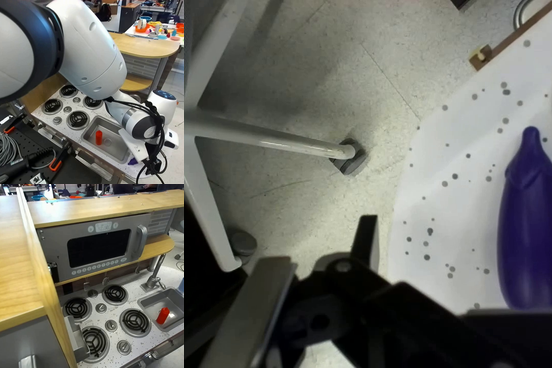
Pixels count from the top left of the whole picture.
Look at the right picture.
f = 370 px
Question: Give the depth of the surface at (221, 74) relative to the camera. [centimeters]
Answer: 88.1

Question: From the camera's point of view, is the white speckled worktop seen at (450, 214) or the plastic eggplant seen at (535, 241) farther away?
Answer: white speckled worktop

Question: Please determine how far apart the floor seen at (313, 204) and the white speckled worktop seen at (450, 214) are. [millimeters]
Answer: 687

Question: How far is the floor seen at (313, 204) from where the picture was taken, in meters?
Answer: 0.850

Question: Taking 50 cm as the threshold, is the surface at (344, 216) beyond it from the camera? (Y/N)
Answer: Y

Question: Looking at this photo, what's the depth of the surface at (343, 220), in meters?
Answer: 0.829

